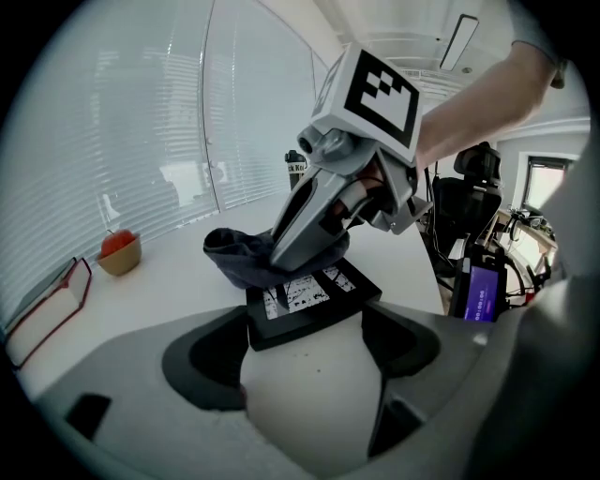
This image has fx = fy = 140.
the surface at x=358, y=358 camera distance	0.080 meters
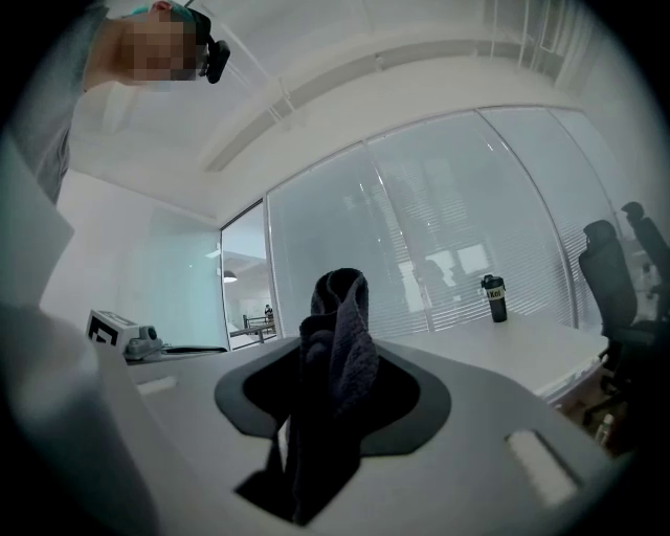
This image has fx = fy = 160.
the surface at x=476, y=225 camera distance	0.747 meters
